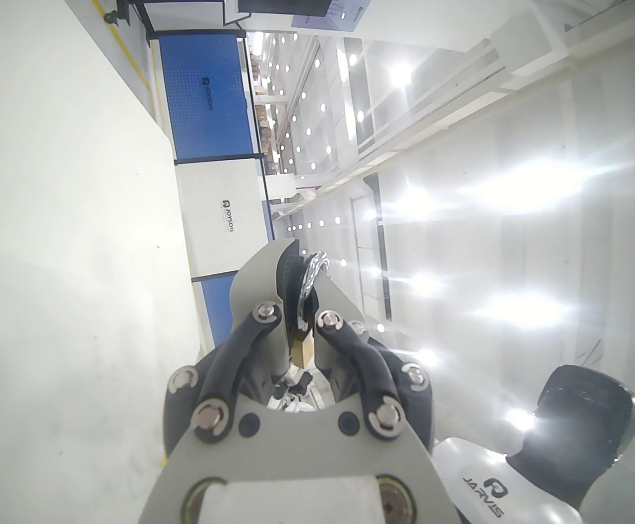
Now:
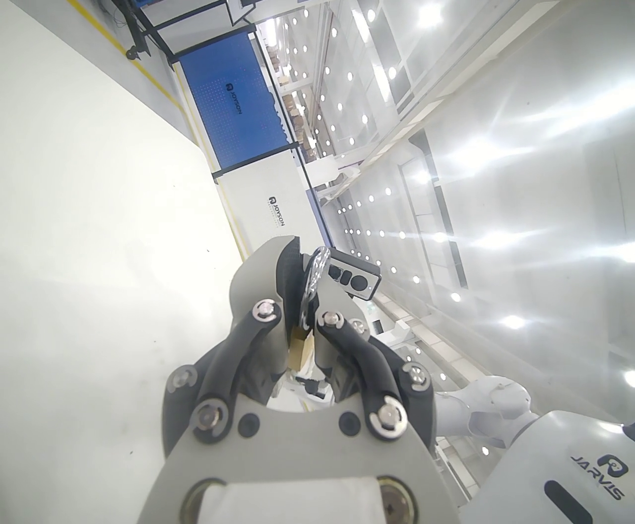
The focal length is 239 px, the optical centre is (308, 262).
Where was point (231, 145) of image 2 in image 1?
[194, 137]
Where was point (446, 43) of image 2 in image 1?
[410, 105]
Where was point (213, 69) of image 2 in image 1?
[192, 58]
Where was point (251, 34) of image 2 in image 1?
[239, 39]
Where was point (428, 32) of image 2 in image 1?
[397, 90]
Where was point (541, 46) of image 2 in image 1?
[485, 128]
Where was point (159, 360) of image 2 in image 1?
[96, 357]
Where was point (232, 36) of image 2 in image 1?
[220, 35]
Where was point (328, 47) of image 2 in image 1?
[308, 75]
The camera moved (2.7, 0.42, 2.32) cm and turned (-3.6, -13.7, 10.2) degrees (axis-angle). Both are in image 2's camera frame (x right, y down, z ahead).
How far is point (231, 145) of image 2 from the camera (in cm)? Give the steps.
In image 1: (194, 137)
Lens distortion: small
With the camera's turn undone = (194, 137) rotated by (3.6, 13.7, -10.2) degrees = (236, 146)
Parallax in x = 236 - 231 = 5 px, too small to triangulate
Depth by eye ~ 306.3 cm
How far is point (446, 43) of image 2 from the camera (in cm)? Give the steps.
In image 1: (410, 105)
Lens distortion: too large to triangulate
Depth by eye ~ 333.0 cm
